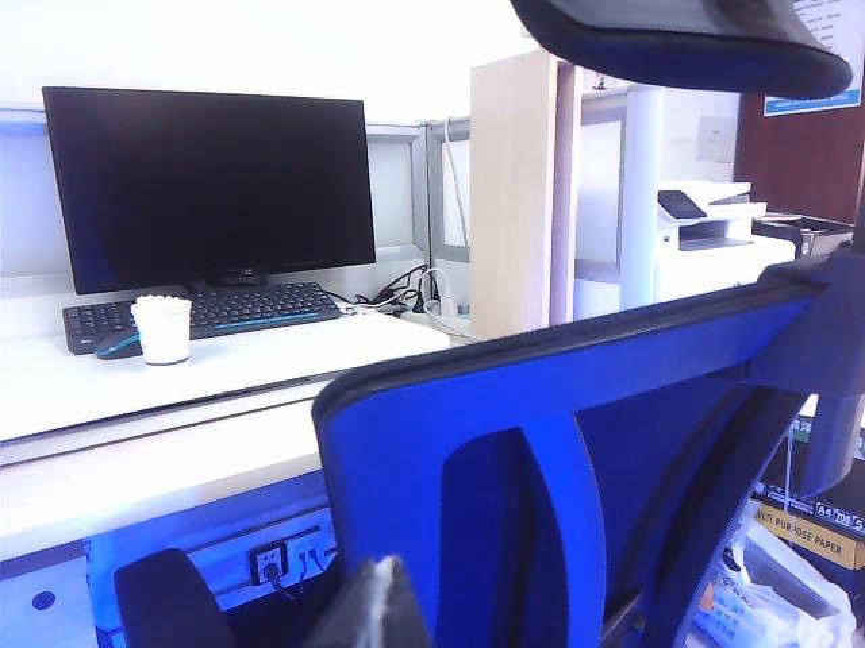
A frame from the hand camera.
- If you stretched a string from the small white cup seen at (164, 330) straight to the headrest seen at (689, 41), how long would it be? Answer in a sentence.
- The vector from the small white cup to the headrest has a length of 79.0 centimeters.
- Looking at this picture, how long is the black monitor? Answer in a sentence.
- The maximum extent of the black monitor is roughly 55.4 centimeters.
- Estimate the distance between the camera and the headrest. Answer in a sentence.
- The headrest lies at roughly 29.3 centimeters from the camera.
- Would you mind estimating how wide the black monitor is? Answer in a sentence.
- Edge to edge, the black monitor spans 34.1 centimeters.
